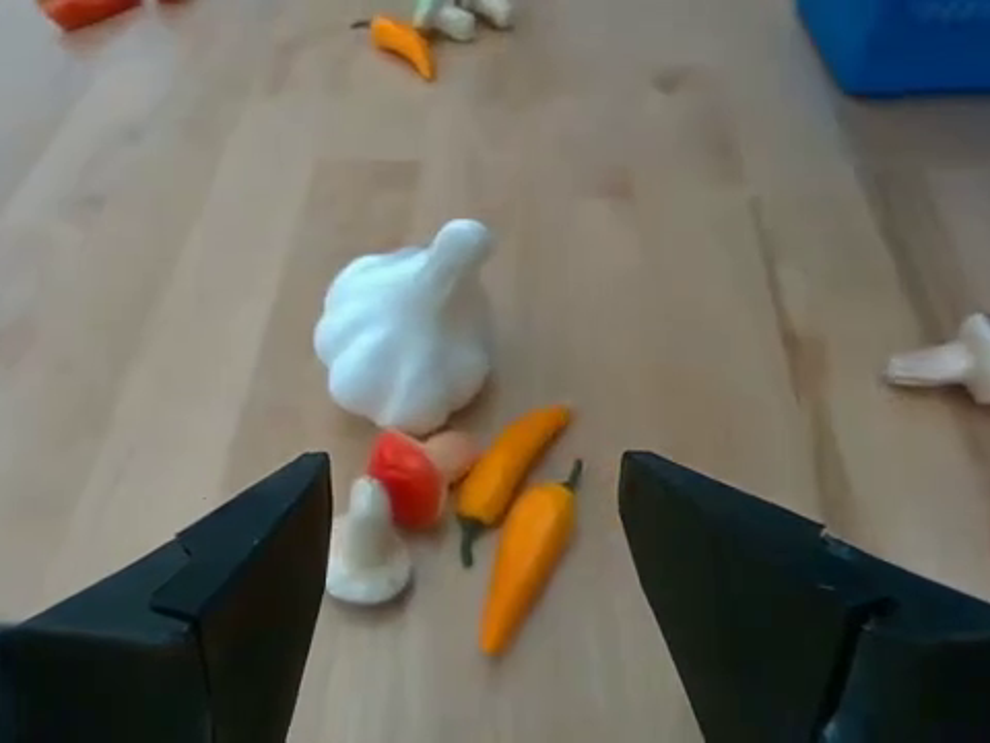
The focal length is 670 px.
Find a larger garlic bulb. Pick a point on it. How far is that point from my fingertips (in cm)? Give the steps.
Where the fingertips would meet: at (475, 495), depth: about 11.0 cm
Larger garlic bulb: at (401, 339), depth: about 19.6 cm
Ahead = object depth - fingertip depth = 19.6 - 11.0 = 8.6 cm
Right of the fingertips: about -1.4 cm
Down from the fingertips: about -3.1 cm
Straight-line distance = sqrt(ahead^2 + right^2 + down^2) = sqrt(8.6^2 + (-1.4)^2 + (-3.1)^2) = 9.2 cm
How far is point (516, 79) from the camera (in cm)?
33.6
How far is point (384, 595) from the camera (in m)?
0.183
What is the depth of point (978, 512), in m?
0.195
